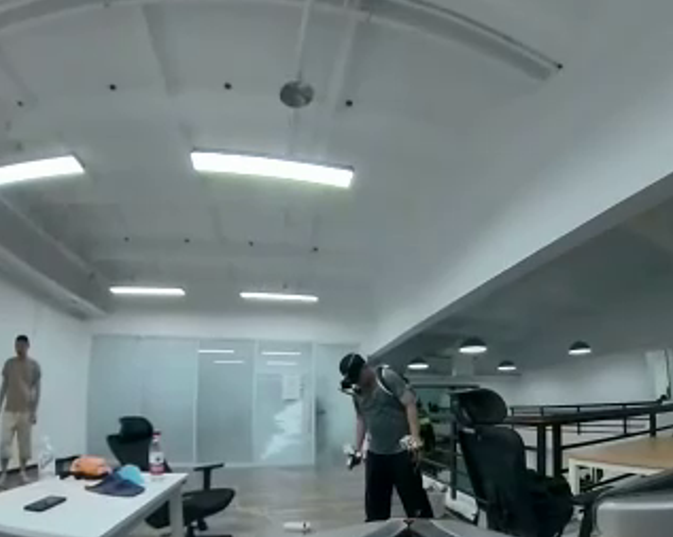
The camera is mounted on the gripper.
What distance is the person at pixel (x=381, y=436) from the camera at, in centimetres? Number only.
213.9

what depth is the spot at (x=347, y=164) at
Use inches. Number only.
146.3

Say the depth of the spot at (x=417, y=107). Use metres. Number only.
2.900

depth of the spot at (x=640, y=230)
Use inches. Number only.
135.9

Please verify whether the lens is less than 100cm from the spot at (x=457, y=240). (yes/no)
no

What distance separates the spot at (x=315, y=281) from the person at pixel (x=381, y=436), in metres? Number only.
4.593

